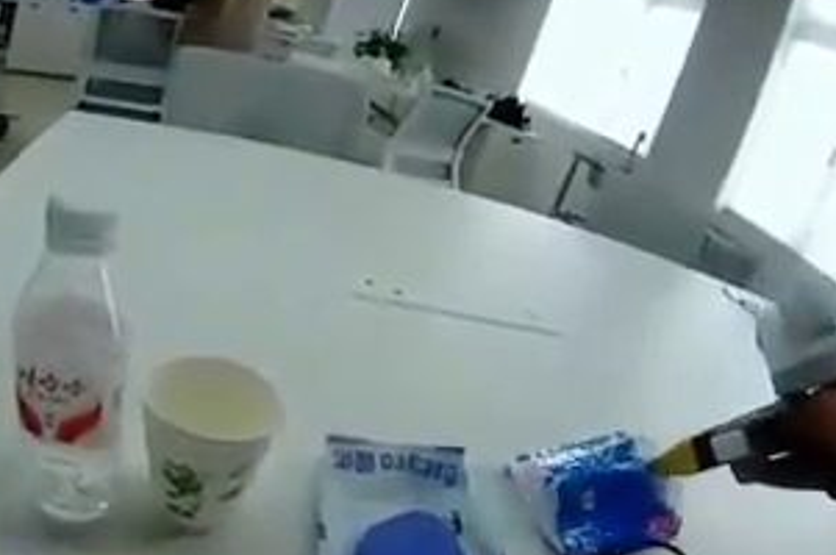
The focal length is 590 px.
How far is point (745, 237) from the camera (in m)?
2.413
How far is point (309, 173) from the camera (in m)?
1.015
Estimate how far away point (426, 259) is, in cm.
80.1
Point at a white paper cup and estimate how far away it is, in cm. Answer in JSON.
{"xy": [209, 406], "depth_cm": 31.0}
